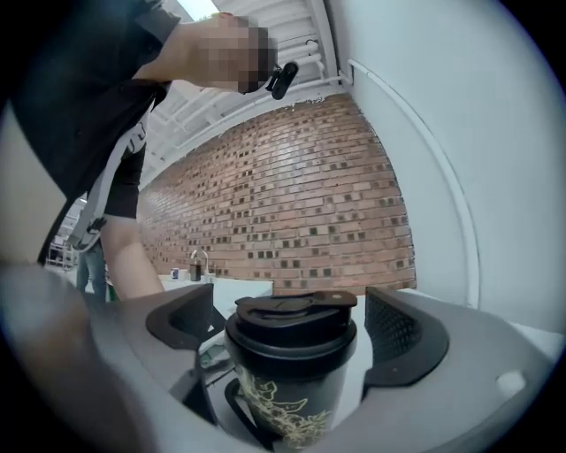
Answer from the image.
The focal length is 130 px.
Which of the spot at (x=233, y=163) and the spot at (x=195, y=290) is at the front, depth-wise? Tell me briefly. The closer one is the spot at (x=195, y=290).
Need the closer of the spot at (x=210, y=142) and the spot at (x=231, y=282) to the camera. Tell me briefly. It's the spot at (x=231, y=282).
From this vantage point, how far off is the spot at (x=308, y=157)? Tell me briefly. That's 90.1cm.
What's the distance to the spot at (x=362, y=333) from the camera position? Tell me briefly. Maybe 27.4cm.
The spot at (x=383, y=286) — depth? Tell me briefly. Maybe 58.0cm.
